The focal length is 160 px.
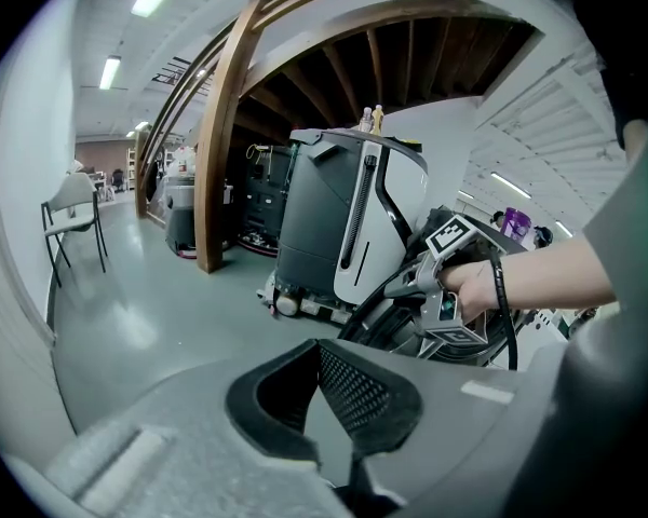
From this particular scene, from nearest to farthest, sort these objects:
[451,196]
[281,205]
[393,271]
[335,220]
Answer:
1. [335,220]
2. [393,271]
3. [281,205]
4. [451,196]

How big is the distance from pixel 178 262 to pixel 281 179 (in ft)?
3.71

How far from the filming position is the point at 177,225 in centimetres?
104.3

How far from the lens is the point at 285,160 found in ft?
3.97

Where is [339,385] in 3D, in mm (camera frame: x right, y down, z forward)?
(10, 74, 81)

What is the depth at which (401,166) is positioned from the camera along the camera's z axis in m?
0.62

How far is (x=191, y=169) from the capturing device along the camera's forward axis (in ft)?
3.13

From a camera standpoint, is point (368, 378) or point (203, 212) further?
point (203, 212)

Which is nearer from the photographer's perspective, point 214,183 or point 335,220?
point 335,220

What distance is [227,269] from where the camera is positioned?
1219mm

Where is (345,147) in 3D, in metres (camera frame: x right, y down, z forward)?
(0.093, -0.472, 0.613)

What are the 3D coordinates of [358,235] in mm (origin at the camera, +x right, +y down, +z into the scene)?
(155, -106, 734)

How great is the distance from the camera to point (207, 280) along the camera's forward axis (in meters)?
1.04

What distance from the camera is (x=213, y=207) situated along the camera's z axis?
3.096 feet

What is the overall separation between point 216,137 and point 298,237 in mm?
825

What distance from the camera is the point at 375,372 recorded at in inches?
2.60

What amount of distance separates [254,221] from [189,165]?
2.482ft

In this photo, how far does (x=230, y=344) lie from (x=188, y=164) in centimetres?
132.4

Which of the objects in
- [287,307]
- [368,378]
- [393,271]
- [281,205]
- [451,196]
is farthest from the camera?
[451,196]

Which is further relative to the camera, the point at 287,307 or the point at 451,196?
the point at 451,196

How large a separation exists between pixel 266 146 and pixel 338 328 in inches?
60.89

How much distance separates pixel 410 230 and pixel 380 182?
0.932 feet

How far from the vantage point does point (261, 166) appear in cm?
127.9
